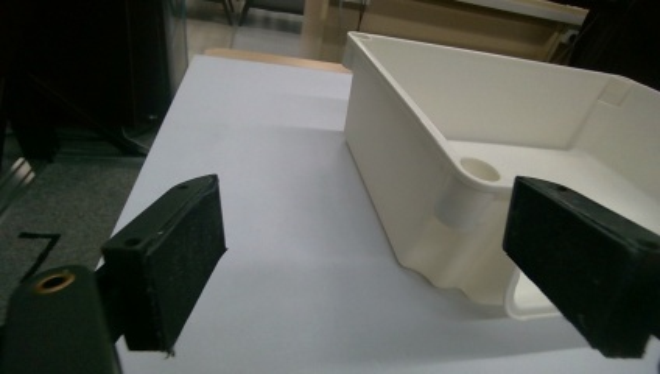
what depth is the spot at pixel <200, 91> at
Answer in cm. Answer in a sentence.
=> The distance from the camera to the spot at pixel <200, 91> is 32.5 centimetres.
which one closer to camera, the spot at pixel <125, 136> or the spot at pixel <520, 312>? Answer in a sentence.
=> Out of the spot at pixel <125, 136> and the spot at pixel <520, 312>, closest to the camera is the spot at pixel <520, 312>.
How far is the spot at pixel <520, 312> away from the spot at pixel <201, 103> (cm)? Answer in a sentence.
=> distance from the spot at pixel <520, 312> to the spot at pixel <201, 103> is roughly 28.7 centimetres
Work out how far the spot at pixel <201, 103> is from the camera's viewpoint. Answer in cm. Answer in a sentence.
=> The camera sees the spot at pixel <201, 103> at a depth of 30.6 centimetres.
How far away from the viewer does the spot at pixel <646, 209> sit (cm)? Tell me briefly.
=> The spot at pixel <646, 209> sits 29.3 centimetres from the camera.
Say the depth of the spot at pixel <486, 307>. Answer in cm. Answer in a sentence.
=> Relative to the camera, the spot at pixel <486, 307> sits at a depth of 18.1 centimetres.
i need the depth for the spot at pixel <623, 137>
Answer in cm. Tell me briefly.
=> The depth of the spot at pixel <623, 137> is 32.9 centimetres.
